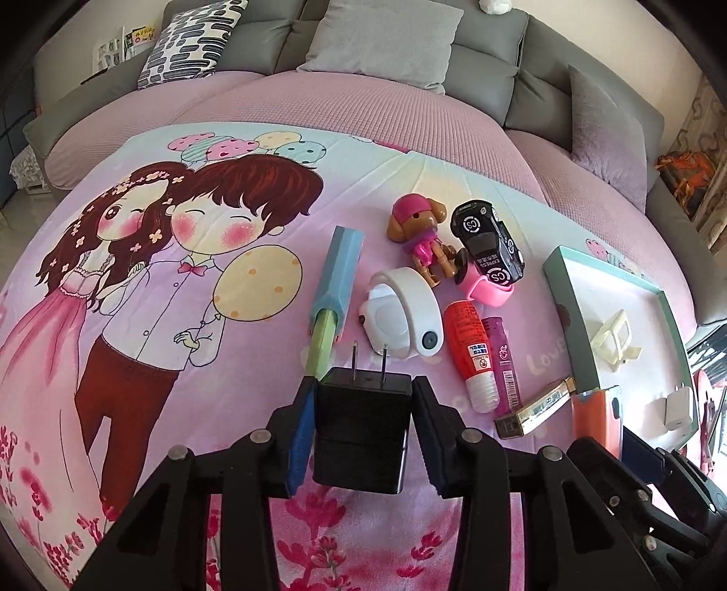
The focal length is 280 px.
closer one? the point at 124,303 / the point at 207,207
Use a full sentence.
Between the point at 124,303 and the point at 207,207, the one more in the foreground is the point at 124,303.
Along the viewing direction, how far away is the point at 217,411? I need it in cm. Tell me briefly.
The point at 217,411 lies at roughly 13.3cm from the camera.
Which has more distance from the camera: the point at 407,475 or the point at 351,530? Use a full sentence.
Of the point at 351,530 and the point at 407,475, the more remote from the camera is the point at 407,475.
